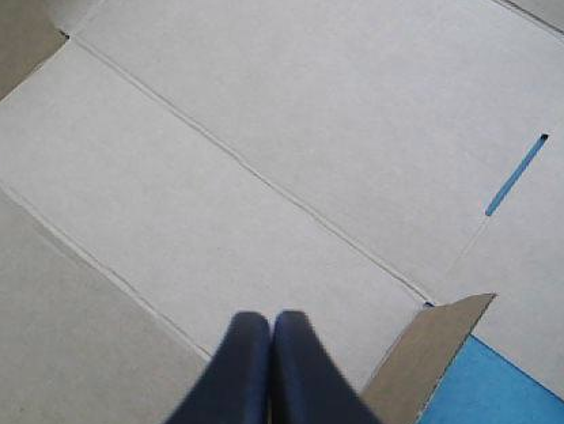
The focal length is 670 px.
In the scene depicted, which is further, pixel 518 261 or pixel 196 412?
pixel 518 261

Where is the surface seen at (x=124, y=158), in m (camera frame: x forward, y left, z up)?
(0.408, 0.097, 0.033)

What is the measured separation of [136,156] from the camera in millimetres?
407

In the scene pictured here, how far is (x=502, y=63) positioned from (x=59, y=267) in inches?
11.44

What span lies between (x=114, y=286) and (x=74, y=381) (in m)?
0.056

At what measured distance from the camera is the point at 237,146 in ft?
1.333

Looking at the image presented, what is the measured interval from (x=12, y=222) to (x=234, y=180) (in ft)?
0.447

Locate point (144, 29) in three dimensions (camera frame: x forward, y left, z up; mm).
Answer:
(429, 89, 119)

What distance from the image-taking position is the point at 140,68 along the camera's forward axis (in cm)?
42.2

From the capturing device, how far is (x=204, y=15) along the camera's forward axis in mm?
428

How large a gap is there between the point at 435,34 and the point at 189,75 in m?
0.155

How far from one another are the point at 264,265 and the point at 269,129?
0.275 ft

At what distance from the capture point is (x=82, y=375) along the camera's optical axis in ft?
1.230

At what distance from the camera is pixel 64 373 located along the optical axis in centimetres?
37.7

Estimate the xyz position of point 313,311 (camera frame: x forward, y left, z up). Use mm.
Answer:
(378, -17, -56)

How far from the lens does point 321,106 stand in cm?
40.9

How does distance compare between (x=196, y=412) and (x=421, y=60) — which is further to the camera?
(x=421, y=60)

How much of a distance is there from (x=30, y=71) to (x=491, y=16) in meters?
0.293

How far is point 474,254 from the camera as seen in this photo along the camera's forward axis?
0.384m

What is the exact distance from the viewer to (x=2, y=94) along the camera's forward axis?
1.378ft
